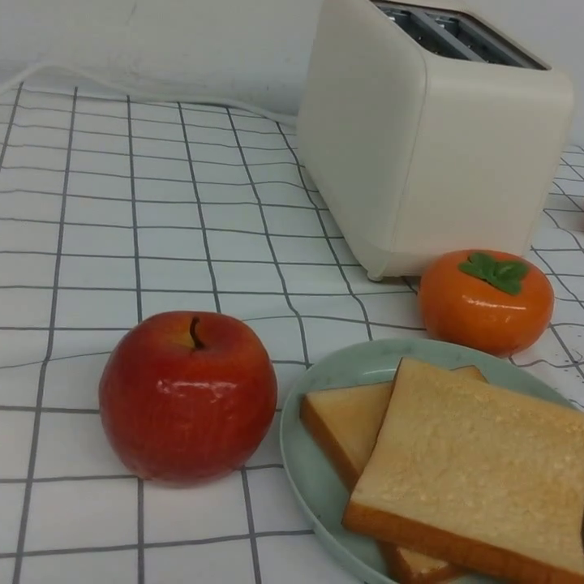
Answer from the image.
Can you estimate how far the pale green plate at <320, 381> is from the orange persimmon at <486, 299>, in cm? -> 11.7
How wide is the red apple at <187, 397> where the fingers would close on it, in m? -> 0.078
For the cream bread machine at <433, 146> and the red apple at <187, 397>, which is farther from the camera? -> cream bread machine
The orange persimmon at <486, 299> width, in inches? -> 3.4
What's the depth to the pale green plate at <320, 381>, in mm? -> 411
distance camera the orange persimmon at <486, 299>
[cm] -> 45.1
